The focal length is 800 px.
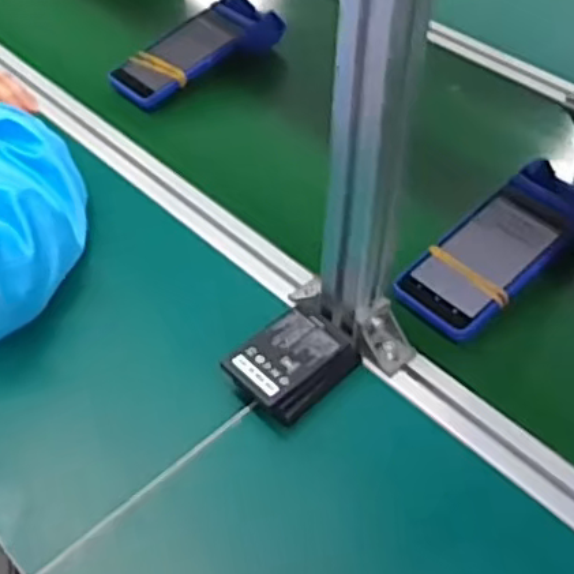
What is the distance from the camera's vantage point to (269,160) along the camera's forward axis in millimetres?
1021

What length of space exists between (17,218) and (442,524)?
1.340 ft

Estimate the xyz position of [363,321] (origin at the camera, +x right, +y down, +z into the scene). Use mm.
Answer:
(62, 27, 658)

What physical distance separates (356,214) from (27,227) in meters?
0.277

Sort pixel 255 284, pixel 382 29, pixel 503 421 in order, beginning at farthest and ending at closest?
pixel 255 284 > pixel 503 421 > pixel 382 29

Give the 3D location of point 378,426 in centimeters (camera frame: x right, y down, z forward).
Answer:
(7.0, 10.7, 63.2)

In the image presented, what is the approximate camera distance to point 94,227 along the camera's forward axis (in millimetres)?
771

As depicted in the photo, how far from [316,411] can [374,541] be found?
10.4 centimetres

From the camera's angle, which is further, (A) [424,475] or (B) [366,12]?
(A) [424,475]

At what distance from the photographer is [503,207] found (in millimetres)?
743

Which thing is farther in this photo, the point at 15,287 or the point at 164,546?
the point at 15,287

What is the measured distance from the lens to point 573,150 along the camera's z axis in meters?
0.933

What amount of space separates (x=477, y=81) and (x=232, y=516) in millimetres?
602

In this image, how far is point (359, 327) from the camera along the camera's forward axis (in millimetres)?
658

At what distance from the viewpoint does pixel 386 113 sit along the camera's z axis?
0.509 meters

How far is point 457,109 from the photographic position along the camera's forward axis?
37.66 inches

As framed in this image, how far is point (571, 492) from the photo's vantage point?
1.958 feet

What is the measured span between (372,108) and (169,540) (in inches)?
12.73

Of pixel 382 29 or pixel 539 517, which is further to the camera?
pixel 539 517

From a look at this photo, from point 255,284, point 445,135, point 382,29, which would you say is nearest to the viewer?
point 382,29

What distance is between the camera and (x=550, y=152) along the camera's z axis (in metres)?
0.939

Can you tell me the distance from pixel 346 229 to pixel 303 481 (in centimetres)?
18.8

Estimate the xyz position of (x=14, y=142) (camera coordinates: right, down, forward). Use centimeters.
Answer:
(-25.5, -13.5, 73.4)
